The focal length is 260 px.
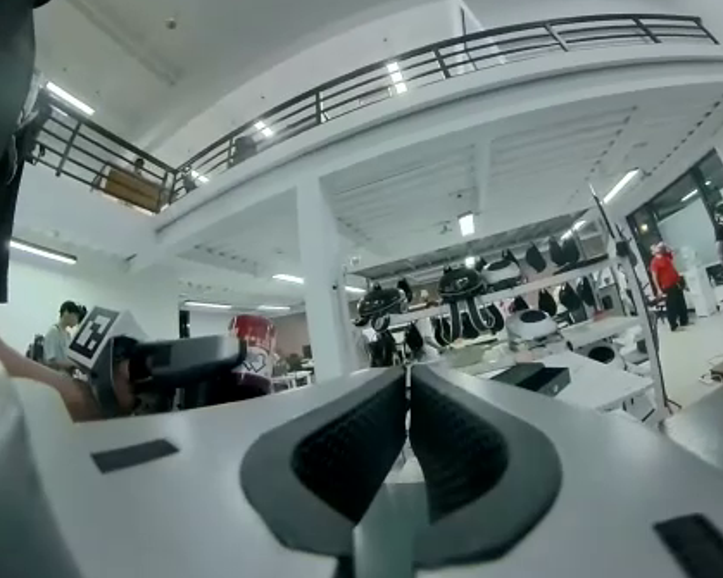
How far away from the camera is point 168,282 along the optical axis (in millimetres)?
4223

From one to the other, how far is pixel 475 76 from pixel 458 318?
5.814 ft

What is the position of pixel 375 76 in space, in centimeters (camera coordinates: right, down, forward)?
(6.1, -214.2, 214.1)

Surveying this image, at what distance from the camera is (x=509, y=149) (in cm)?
213.9

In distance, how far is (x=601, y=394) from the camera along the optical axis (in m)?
0.561

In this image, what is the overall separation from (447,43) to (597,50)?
1454mm

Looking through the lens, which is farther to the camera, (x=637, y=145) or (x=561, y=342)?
(x=637, y=145)

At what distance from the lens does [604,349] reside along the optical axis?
1.292 metres

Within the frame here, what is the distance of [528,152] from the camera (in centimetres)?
221.2

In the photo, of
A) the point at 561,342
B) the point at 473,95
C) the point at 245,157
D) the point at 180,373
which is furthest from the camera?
the point at 245,157

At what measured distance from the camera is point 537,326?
1.400 m

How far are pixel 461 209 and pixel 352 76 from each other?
230.2cm

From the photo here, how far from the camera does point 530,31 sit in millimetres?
1476

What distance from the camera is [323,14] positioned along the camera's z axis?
7.603ft

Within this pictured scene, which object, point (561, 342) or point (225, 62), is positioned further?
point (225, 62)

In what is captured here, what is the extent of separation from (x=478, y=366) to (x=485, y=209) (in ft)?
8.156

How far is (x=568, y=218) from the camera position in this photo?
1.477m

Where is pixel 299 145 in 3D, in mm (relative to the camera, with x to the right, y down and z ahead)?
(-563, -1184, 2014)

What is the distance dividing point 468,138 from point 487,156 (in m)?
0.433

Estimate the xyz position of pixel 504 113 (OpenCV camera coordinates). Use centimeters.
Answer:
(99.8, -125.0, 141.6)

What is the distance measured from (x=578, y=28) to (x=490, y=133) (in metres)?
1.815

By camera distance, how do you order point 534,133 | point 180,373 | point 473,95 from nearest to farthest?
point 180,373 → point 473,95 → point 534,133

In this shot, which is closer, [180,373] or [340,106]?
[180,373]
